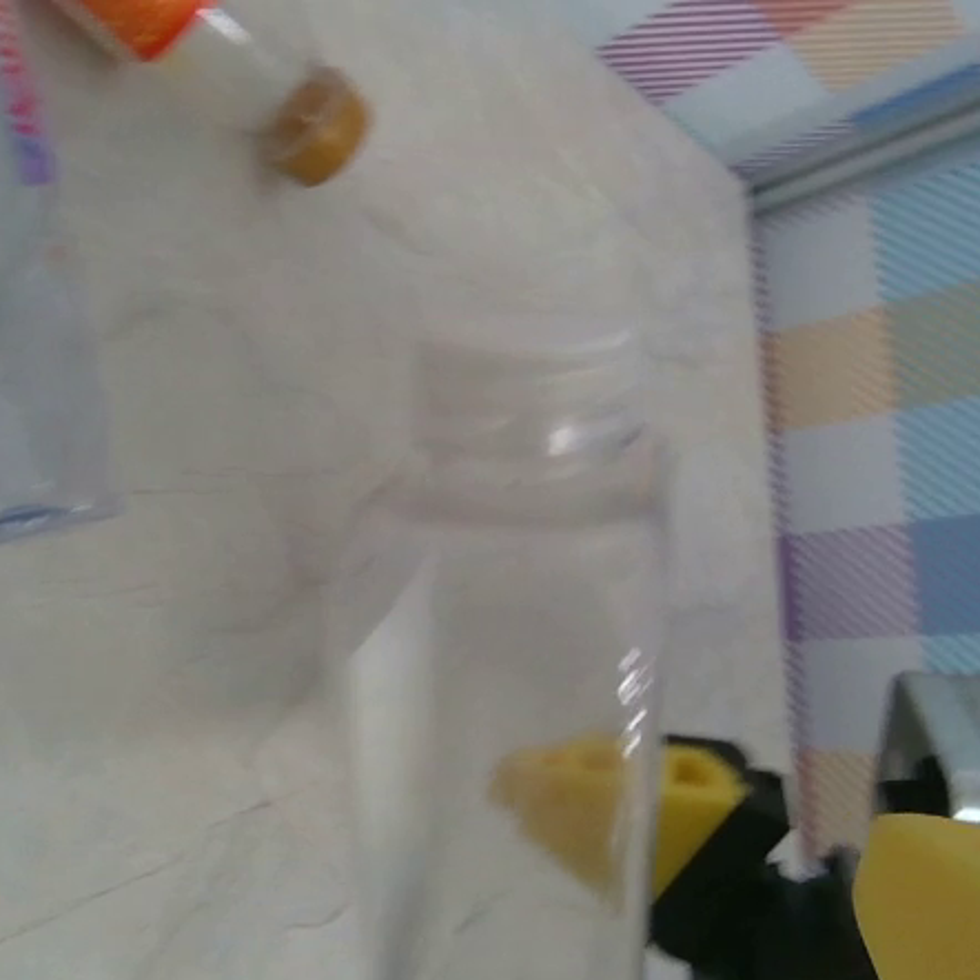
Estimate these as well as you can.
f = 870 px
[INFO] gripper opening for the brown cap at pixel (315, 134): 1.1 inches
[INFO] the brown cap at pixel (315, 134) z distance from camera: 11.8 inches
